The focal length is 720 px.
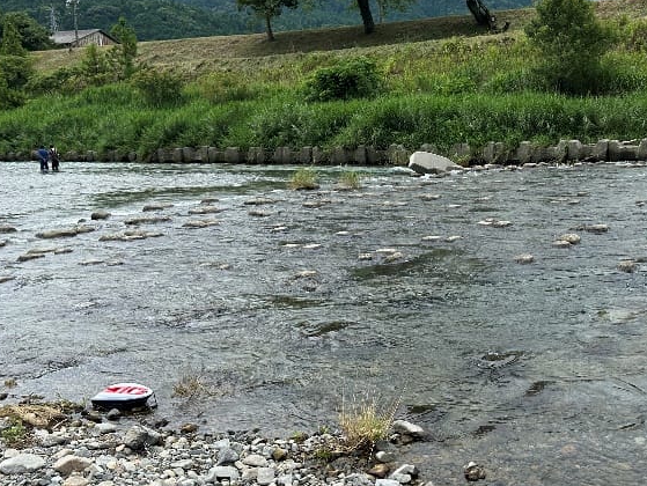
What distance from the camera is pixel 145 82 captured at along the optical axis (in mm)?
50349

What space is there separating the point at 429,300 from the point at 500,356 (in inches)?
104

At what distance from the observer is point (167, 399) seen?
7.58 m

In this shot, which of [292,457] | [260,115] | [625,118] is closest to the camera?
[292,457]

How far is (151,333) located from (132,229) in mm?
8761

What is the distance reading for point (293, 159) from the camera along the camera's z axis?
3622cm

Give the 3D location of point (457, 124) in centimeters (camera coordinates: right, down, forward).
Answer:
(618, -546, 3281)

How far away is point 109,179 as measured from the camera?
3216cm

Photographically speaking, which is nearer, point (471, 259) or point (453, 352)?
point (453, 352)

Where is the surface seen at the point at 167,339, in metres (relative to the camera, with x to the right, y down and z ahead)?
(-1.95, 1.23, 9.53)

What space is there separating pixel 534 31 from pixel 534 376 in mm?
34103

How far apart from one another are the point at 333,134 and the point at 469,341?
2819 centimetres

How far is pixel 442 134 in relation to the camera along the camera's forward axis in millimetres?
32774

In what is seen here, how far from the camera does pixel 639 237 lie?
13.7 m

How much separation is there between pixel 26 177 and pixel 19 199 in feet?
29.6

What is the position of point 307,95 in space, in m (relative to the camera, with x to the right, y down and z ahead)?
(-0.84, -8.54, 42.59)

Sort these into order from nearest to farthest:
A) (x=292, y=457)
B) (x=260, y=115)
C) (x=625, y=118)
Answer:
1. (x=292, y=457)
2. (x=625, y=118)
3. (x=260, y=115)

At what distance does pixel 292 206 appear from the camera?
21.1 m

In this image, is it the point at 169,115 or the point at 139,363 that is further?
the point at 169,115

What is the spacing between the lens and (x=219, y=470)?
5.73 metres

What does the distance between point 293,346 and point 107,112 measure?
139ft

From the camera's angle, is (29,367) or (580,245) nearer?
(29,367)

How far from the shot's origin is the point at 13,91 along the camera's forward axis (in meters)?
63.6
